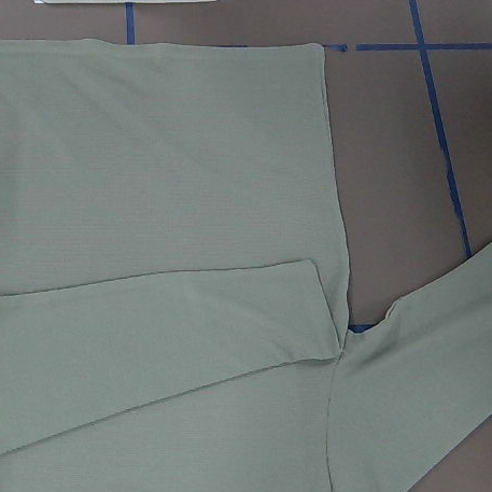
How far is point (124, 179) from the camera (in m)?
0.917
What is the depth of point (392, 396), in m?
0.816
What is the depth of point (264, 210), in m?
0.902
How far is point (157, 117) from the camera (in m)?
0.954
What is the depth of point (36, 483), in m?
0.762
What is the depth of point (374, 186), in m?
0.929
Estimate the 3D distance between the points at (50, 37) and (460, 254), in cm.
60.2
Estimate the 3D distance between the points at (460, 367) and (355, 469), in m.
0.171
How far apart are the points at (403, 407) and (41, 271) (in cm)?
43.2
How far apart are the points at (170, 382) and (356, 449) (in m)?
0.210
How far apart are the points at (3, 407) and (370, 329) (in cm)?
41.0
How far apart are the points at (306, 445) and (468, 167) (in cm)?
42.3
